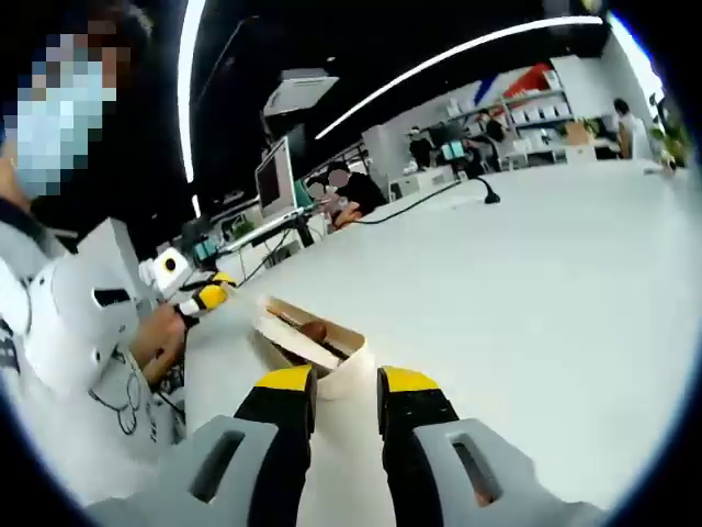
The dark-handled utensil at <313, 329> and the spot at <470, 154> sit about 455 centimetres from each other.
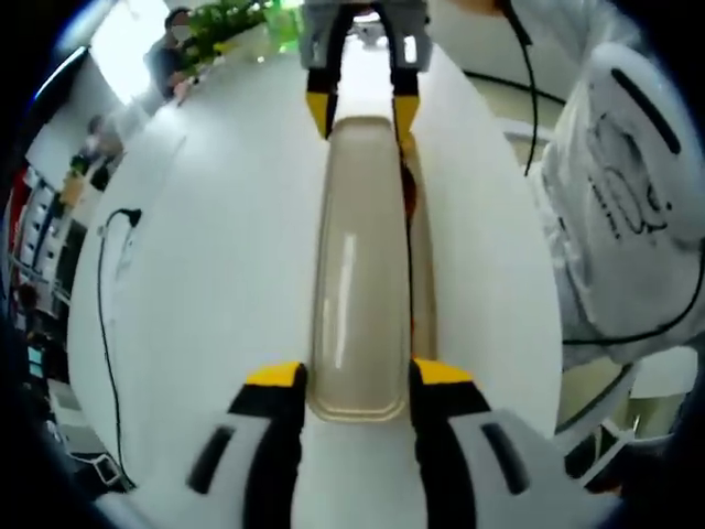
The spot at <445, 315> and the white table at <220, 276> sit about 21 centimetres from each other.
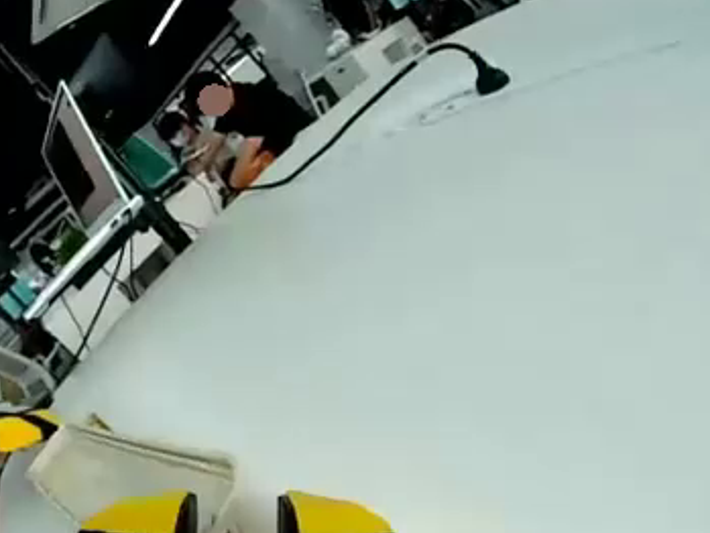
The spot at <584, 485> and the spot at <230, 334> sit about 26 centimetres from each other.
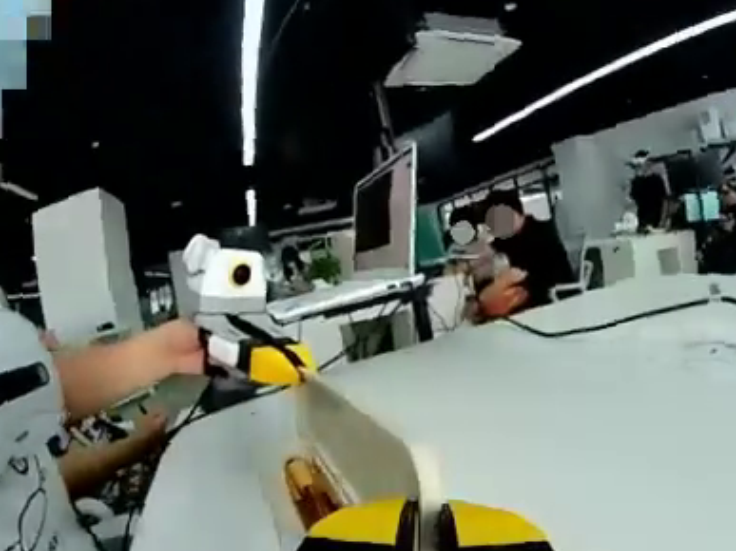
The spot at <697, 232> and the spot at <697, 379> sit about 419 centimetres from each other.
